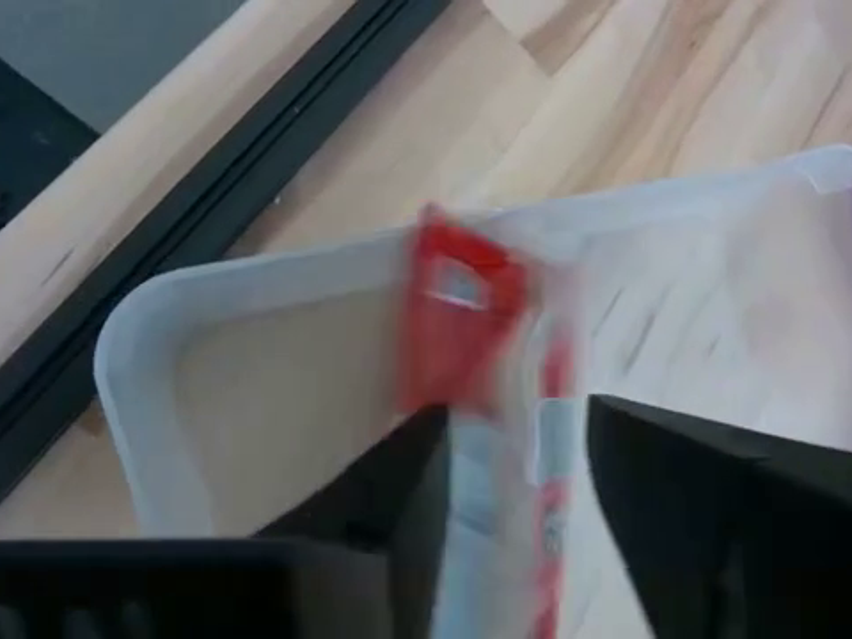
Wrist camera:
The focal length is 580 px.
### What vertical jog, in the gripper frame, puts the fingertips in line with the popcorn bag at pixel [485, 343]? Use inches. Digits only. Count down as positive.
0.8

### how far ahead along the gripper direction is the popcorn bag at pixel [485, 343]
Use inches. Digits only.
3.8

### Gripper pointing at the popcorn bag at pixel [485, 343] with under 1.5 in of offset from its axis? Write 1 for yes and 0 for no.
1

